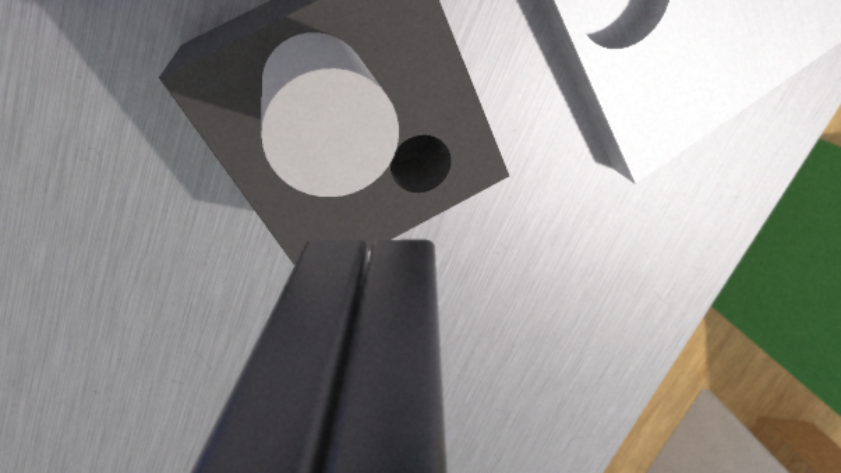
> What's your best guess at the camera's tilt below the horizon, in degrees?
56
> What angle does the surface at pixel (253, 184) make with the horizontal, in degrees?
0
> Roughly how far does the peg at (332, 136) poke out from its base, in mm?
45
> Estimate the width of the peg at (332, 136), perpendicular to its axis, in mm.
31
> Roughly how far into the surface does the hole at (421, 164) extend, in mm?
29
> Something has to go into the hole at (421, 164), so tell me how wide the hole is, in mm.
21
